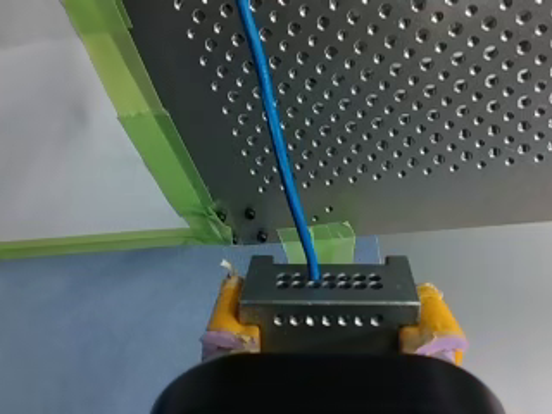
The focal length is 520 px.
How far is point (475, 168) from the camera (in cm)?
39.6
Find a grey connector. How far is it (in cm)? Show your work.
Location: (326, 290)
Endpoints: (240, 304), (420, 304)
Apparent size = 420 - 240 = 180 px
Physical size ~ 4.0 cm
Depth = focal length * physical size / apparent size = 520 * 4.0 / 180 = 11.6 cm
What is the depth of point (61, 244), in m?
0.551
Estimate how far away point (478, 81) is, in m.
0.346
